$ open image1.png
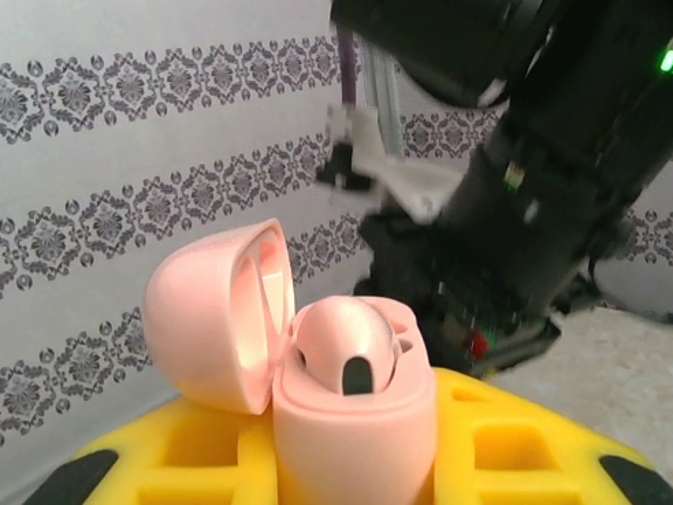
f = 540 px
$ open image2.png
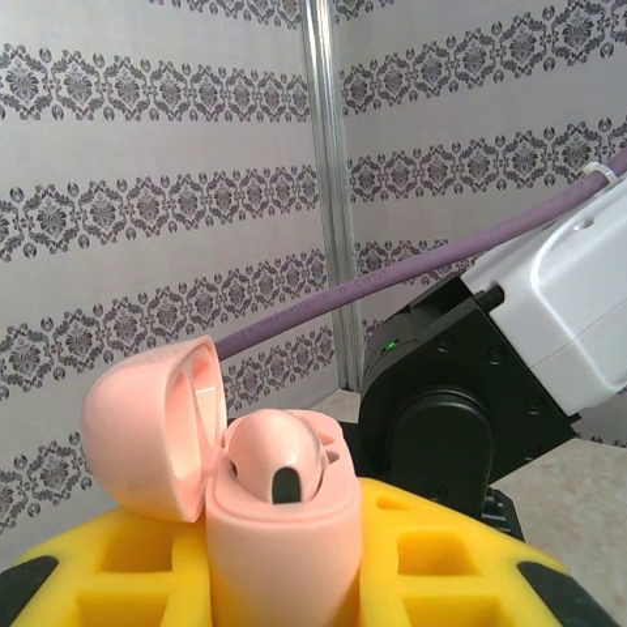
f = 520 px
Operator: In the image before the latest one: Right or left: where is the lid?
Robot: left
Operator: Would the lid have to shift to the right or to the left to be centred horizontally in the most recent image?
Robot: right
